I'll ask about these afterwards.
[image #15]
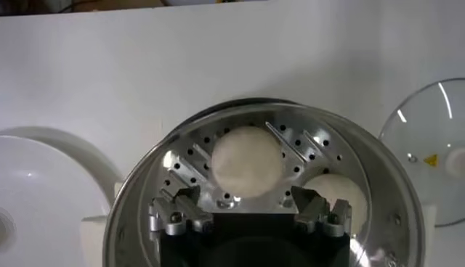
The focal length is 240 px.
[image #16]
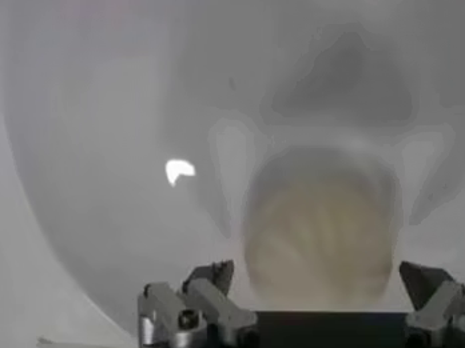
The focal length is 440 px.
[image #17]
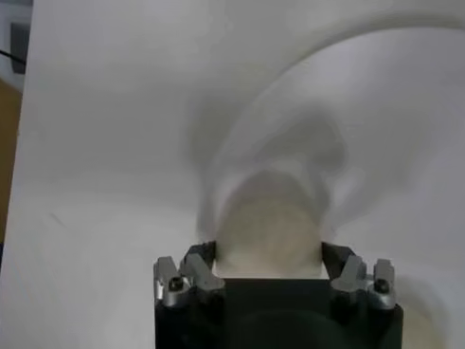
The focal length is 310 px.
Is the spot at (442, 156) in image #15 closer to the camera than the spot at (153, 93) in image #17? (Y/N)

N.

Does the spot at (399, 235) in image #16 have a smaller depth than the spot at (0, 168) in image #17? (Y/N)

Y.

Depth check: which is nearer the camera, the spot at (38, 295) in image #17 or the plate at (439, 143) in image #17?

The plate at (439, 143) in image #17.

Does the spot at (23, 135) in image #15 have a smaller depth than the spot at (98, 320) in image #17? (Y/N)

N.

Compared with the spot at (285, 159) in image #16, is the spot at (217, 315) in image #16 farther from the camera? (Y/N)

N.

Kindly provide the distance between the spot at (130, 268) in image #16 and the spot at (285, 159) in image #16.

Approx. 10.0cm.

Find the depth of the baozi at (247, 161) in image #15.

Approx. 22.7cm.

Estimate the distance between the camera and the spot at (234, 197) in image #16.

Approx. 24.3cm.

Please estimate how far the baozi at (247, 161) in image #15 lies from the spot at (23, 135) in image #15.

Approx. 39.3cm.

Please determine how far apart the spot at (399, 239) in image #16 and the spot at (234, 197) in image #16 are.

Approx. 9.6cm.

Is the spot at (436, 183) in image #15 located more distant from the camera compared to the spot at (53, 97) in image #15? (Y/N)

Y.

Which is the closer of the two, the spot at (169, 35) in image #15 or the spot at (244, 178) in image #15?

The spot at (244, 178) in image #15.

